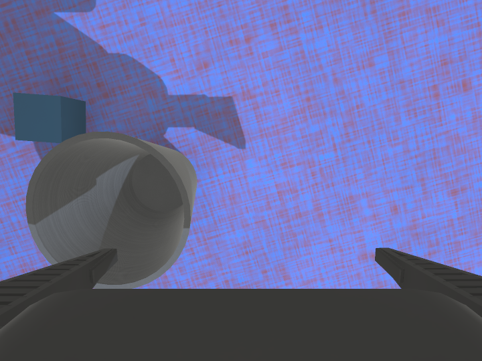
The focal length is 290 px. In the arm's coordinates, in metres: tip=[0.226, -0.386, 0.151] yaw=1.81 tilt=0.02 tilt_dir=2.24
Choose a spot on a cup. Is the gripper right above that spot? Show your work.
Cup: pixel (112, 204)
Spot straight below the gripper: (243, 197)
Error right in the picture ~ -0.088 m
Error up in the picture ~ 0.003 m
Picture right, in the arm's axes = (cos(yaw), sin(yaw)) = (cos(1.81), sin(1.81)) = (-0.237, 0.972)
Picture up, in the arm's axes = (-sin(yaw), cos(yaw)) = (-0.972, -0.237)
Move = error right * picture right + error up * picture up = -0.088 * (-0.237, 0.972) + 0.003 * (-0.972, -0.237) = (0.018, -0.086) m
Target = tip + move = (0.226, -0.386) + (0.018, -0.086) = (0.244, -0.472) m
Length of the move = sqrt(0.018**2 + (-0.086)**2) = 0.088 m
Lined up (within 0.02 m)? 0.088 >= 0.02, so no
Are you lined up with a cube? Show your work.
Cube: pixel (47, 117)
Spot straight below the gripper: (243, 197)
Error right in the picture ~ -0.129 m
Error up in the picture ~ 0.061 m
Picture right, in the arm's axes = (cos(yaw), sin(yaw)) = (cos(1.81), sin(1.81)) = (-0.237, 0.972)
Picture up, in the arm's axes = (-sin(yaw), cos(yaw)) = (-0.972, -0.237)
Move = error right * picture right + error up * picture up = -0.129 * (-0.237, 0.972) + 0.061 * (-0.972, -0.237) = (-0.029, -0.140) m
Target = tip + move = (0.226, -0.386) + (-0.029, -0.140) = (0.197, -0.526) m
Length of the move = sqrt((-0.029)**2 + (-0.140)**2) = 0.143 m
Lined up (within 0.02 m)? 0.143 >= 0.02, so no
